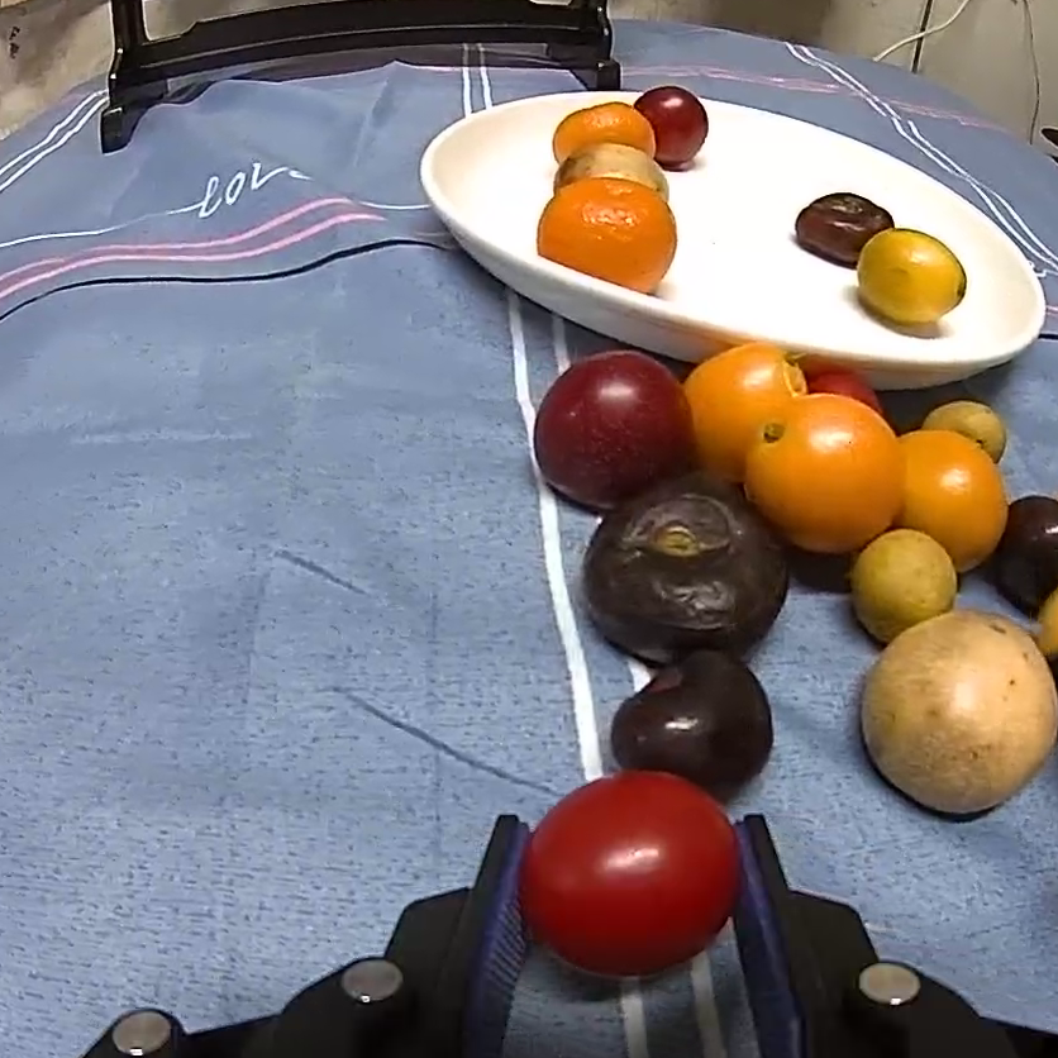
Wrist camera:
Operator: How wide should I open the fingers to get around the red tomato seen at <628, 873>, in cm? Roughly is fine.
Robot: 3 cm
Operator: Which has the larger distance to the camera, the blue tablecloth seen at <122, 620> or the red tomato seen at <628, 873>?
Robot: the blue tablecloth
Operator: How much is the distance from the blue tablecloth seen at <122, 620> to the red tomato seen at <628, 873>, in cm? Roughly is fine.
Robot: 13 cm
